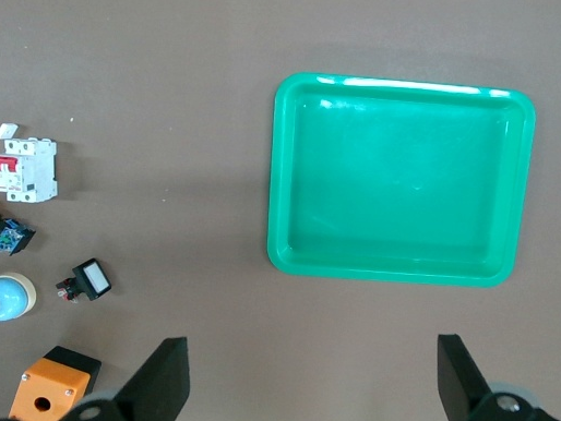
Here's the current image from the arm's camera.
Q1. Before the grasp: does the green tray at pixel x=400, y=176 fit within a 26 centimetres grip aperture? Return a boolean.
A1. False

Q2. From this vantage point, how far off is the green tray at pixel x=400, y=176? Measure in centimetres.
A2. 57.3 centimetres

